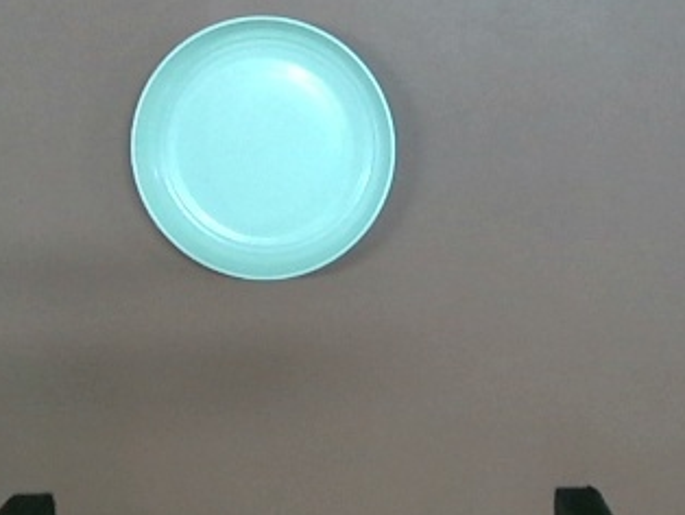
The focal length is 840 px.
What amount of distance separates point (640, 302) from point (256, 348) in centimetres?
31.0

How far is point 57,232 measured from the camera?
0.668 metres

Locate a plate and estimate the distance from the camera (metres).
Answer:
(267, 147), 0.642 metres

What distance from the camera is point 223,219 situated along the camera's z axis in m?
0.654

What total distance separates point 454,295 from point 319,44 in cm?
22.3

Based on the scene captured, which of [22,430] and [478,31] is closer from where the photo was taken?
[478,31]

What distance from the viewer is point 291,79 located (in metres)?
0.631

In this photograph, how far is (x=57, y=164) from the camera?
65.7cm

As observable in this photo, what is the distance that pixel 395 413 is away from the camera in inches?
27.29

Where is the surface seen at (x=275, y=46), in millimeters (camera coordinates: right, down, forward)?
(-50, -158, 623)

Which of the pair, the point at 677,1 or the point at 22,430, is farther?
the point at 22,430

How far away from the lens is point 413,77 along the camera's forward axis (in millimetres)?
638

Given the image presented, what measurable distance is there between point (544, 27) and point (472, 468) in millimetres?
359

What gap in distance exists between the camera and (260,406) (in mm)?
694

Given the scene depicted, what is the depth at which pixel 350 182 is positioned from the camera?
2.112 feet

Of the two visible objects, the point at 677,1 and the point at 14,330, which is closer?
the point at 677,1

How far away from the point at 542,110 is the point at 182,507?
43.5cm

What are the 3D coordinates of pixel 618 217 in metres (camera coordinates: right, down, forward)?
(0.218, -0.032, 0.658)
